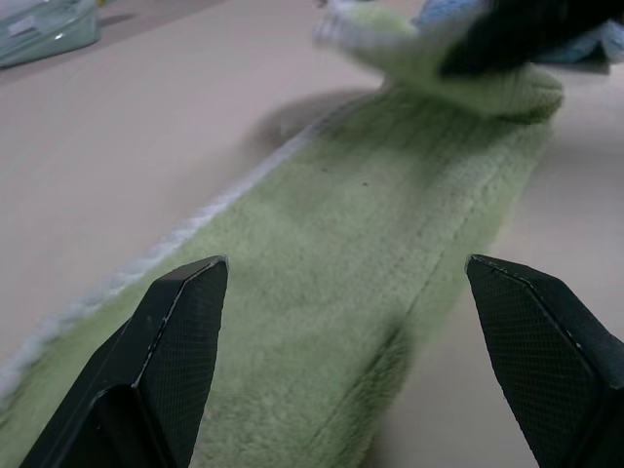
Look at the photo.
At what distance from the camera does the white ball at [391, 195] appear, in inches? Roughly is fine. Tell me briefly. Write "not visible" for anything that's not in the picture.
not visible
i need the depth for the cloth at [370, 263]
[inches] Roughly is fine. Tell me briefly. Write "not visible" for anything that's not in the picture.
6in.
